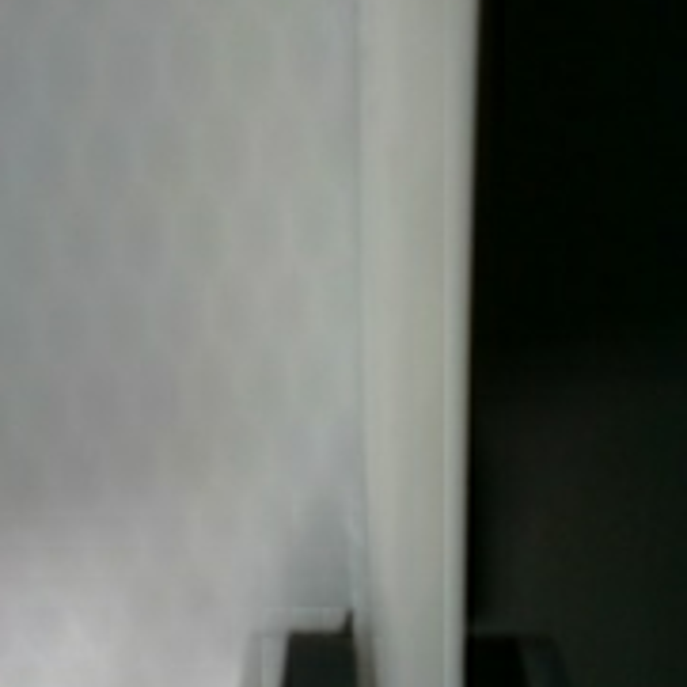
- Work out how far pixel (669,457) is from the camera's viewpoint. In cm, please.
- I'd say 9.0 cm.
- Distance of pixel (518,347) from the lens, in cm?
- That's 9.7 cm.
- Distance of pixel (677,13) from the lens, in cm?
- I'd say 7.8 cm.
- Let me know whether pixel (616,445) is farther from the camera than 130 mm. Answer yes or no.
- No
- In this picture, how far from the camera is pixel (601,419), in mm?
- 88 mm or so.
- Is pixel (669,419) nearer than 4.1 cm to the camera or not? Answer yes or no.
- No
